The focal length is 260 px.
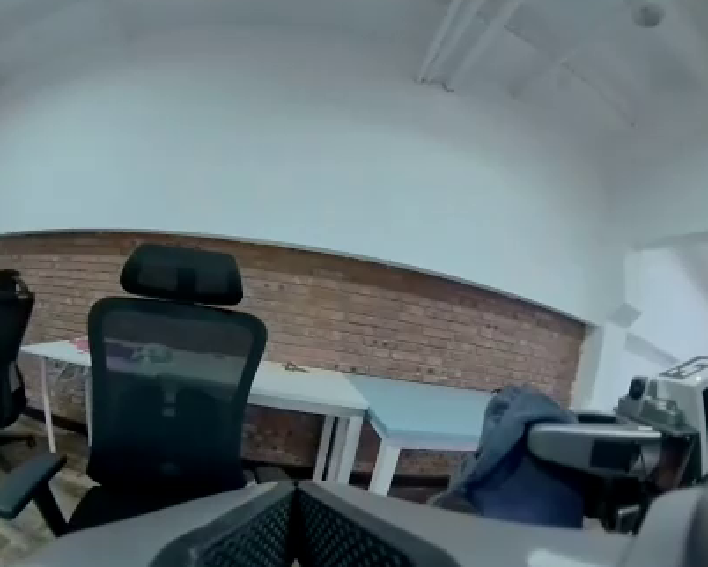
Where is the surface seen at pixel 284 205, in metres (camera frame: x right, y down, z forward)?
(-0.377, -0.458, 1.494)

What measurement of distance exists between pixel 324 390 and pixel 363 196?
44.54 inches

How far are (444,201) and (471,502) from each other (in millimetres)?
1777

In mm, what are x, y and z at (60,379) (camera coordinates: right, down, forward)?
(-1932, 521, 996)

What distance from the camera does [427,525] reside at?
0.057 meters

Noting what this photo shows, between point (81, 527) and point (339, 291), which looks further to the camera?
point (339, 291)

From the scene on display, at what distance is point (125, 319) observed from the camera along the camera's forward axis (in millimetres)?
543

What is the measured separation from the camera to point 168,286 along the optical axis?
61.9 centimetres

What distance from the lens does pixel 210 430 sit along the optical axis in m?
0.571

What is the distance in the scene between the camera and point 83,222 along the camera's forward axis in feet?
3.852

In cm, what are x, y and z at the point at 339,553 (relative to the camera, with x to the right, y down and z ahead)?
(0.1, 8.6, 5.8)

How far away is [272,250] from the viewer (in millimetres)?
1495

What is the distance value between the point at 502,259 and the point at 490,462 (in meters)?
1.863

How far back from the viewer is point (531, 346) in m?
1.865

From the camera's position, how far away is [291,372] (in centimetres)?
121.6

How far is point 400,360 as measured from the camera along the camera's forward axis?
5.199 feet

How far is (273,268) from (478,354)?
142.6 cm

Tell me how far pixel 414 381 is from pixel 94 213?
2.308 m

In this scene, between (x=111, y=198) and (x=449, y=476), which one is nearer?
(x=111, y=198)

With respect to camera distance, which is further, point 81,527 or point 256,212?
point 256,212

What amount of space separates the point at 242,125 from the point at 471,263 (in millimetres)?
1636
